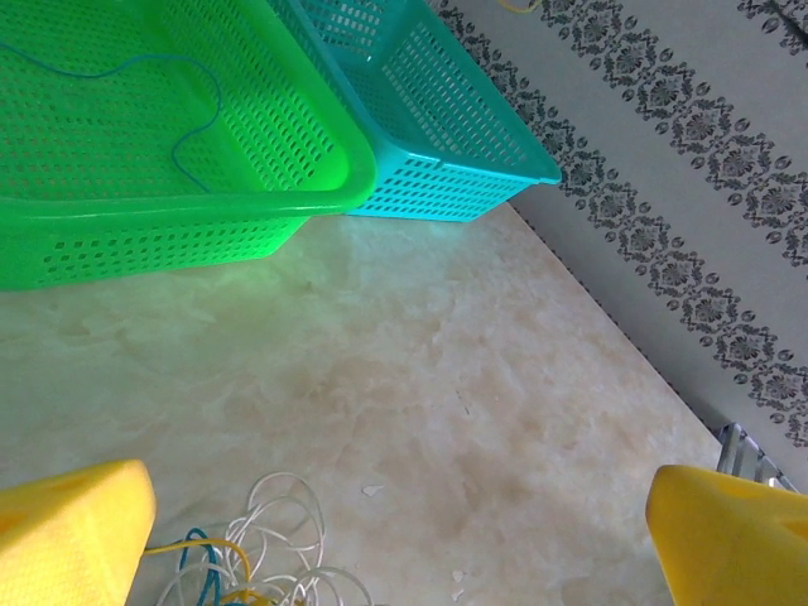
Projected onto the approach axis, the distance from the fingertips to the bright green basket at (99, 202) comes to 12.6 cm.
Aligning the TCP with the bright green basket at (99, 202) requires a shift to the left.
